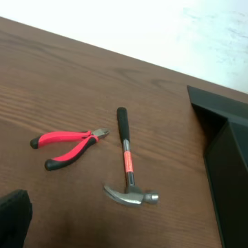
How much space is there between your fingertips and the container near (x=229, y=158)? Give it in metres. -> ~0.24 m.
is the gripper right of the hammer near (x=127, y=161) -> Yes.
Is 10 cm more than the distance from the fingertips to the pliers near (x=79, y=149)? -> No.
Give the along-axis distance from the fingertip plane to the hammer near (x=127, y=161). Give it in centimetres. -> ~18 cm.
